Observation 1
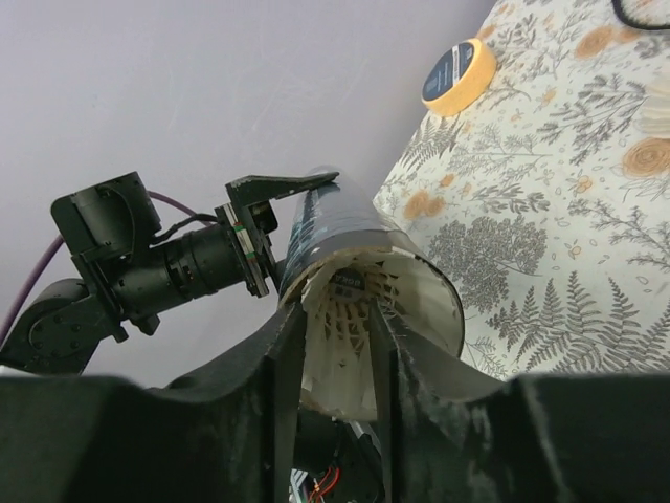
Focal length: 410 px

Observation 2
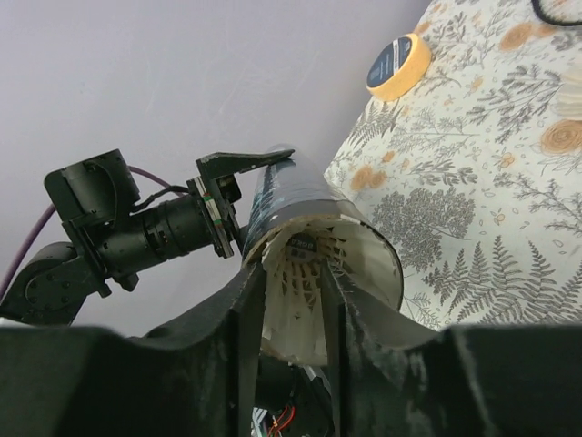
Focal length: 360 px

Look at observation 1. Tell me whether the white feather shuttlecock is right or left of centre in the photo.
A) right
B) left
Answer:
A
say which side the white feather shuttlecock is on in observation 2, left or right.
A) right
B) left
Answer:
A
